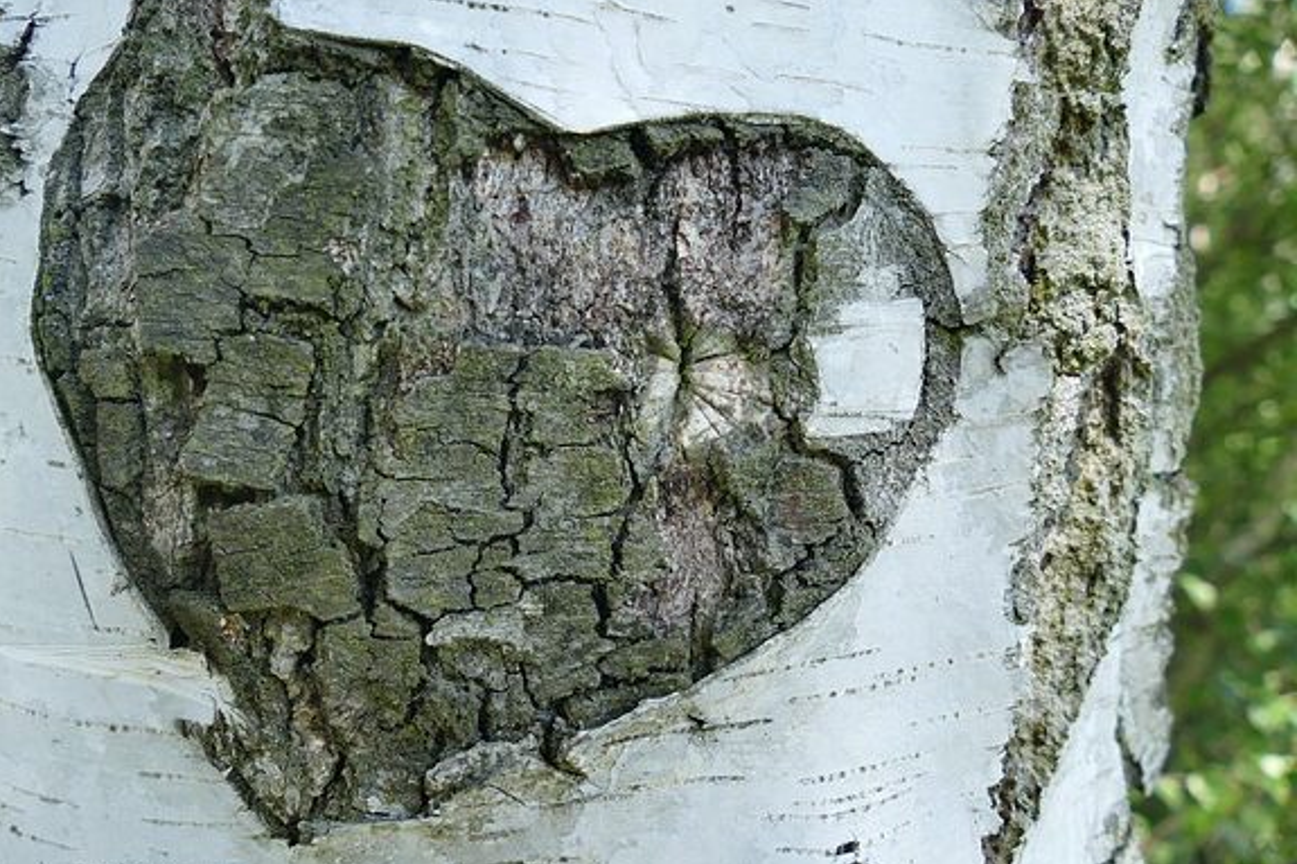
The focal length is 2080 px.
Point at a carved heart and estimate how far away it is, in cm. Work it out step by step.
Pixel: (470, 398)
Endpoints: (50, 377), (943, 418)
Size in pixels = sqrt((943 - 50)^2 + (418 - 377)^2) = 894 px
Physical size ≈ 19.5 cm
Depth = focal length * physical size / size in pixels = 2080 * 19.5 / 894 = 45.4 cm
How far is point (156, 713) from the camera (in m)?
0.464
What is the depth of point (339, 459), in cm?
44.8
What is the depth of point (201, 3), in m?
0.460
